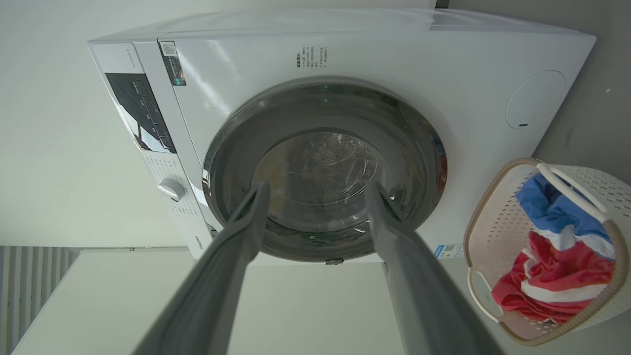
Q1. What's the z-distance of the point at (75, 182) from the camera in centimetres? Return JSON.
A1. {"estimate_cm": 115.1}

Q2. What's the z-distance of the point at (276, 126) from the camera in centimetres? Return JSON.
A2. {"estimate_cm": 40.6}

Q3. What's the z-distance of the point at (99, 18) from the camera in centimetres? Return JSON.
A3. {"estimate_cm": 79.0}

